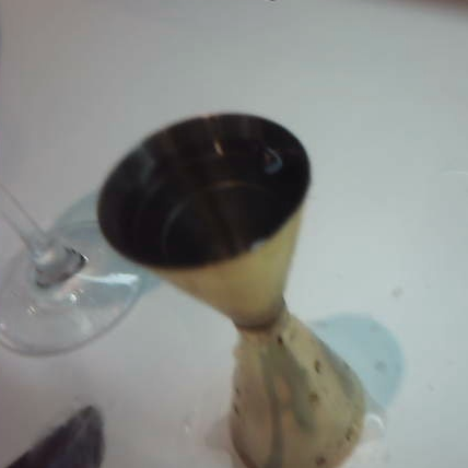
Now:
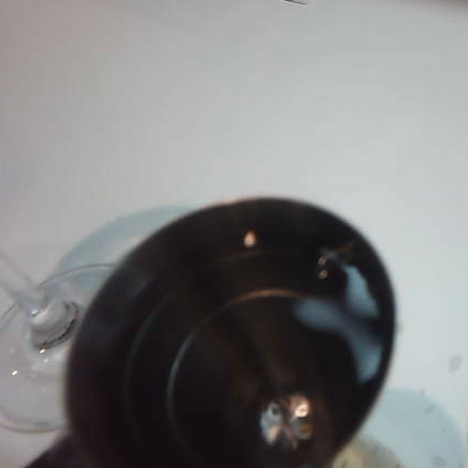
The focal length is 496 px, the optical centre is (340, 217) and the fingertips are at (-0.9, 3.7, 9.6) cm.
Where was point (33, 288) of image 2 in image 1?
[40, 232]
